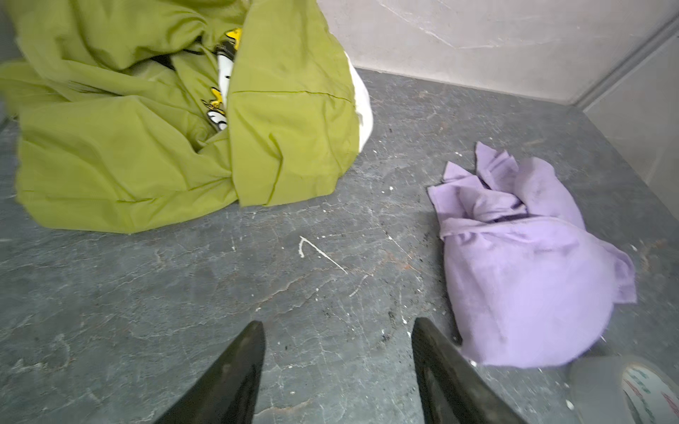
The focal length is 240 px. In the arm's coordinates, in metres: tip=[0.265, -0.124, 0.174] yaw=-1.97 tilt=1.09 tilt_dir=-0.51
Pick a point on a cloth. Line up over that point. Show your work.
Cloth: at (522, 264)
Spot straight below the gripper: (303, 362)
Offset right in the image ≈ 0.215 m
Offset up in the image ≈ 0.077 m
Image right, in the arm's axes = (cos(yaw), sin(yaw)) = (cos(-1.97), sin(-1.97)) = (-0.389, -0.921)
Image up, in the arm's axes = (-sin(yaw), cos(yaw)) = (0.921, -0.389)
Move = offset right * image right + offset up * image up = 0.215 * (-0.389, -0.921) + 0.077 * (0.921, -0.389) = (-0.013, -0.228) m
New position = tip + move = (0.265, -0.124) + (-0.013, -0.228) = (0.252, -0.352) m
Distance to move = sqrt((-0.013)^2 + (-0.228)^2) = 0.228 m
Lined up before the move (within 0.02 m)? 0.228 >= 0.02, so no
